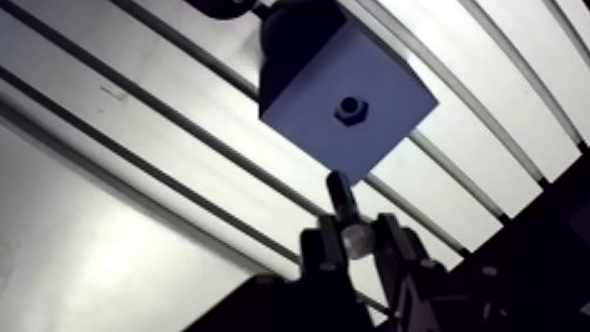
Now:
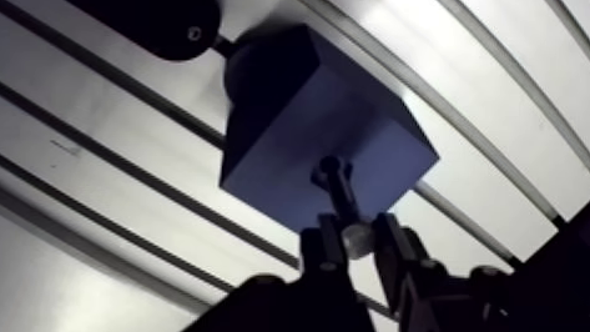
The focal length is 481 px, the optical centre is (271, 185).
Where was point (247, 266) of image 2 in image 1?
[267, 209]
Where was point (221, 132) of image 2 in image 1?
[254, 84]
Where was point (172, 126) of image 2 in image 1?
[211, 76]
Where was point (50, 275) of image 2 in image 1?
[85, 213]
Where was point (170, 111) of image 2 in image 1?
[209, 64]
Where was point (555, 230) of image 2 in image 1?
[540, 190]
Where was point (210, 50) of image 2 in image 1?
[249, 12]
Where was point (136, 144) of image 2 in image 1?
[177, 91]
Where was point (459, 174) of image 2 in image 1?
[452, 128]
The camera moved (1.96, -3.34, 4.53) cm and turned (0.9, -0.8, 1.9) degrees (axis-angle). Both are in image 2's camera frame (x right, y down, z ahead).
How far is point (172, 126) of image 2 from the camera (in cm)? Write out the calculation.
Match in image 1: (211, 76)
Lens distortion: small
Corrected for the turn = (211, 76) rotated by (-0.9, 0.8, -1.9) degrees = (215, 86)
Shift in x = 215 - 172 = 43 px
Pixels from centre = 215 - 271 = -56 px
Depth = (focal length * move right - pixels from centre * move ahead) / shift = (481 * 1.96 - (-56) * 4.53) / 43 = (942.76 - (-253.68)) / 43 = 1196.44 / 43 = 27.8 cm
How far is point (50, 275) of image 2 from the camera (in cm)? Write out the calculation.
Match in image 1: (85, 213)
Lens distortion: too large to triangulate
Depth by eye ≈ 32.9 cm
